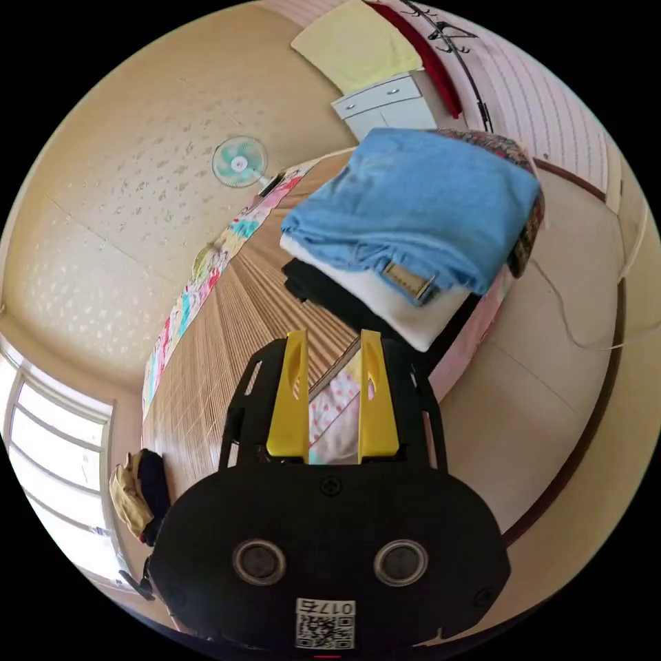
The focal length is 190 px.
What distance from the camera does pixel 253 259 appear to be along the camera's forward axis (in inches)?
24.38

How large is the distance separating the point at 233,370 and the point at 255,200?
1.263m

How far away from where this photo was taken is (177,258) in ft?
3.727

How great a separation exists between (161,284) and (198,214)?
2.044 ft

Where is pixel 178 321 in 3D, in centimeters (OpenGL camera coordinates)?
(-97.4, 9.9, -101.6)

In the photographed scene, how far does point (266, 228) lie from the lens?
688 mm

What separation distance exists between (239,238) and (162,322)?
1.164 m

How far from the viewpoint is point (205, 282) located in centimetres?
91.8

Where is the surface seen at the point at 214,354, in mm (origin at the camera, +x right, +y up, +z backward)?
(-340, -52, -508)

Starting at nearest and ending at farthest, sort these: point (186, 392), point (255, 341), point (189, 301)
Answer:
point (255, 341), point (186, 392), point (189, 301)

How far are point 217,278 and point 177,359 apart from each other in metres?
0.429

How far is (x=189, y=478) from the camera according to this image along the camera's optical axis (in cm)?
35.4

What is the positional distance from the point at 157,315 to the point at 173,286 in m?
0.309

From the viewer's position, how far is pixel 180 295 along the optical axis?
1.299 m

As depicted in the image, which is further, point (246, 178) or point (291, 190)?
point (246, 178)

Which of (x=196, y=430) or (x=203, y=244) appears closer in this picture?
(x=196, y=430)

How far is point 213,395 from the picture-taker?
0.429m

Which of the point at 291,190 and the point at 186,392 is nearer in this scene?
the point at 186,392

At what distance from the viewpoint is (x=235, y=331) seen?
484 mm

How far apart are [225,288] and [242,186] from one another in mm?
1031

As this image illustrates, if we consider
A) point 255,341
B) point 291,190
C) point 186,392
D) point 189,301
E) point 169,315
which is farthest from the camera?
point 169,315

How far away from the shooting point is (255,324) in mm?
437

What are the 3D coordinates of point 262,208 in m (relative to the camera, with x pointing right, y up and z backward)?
(-0.366, 0.701, -0.877)
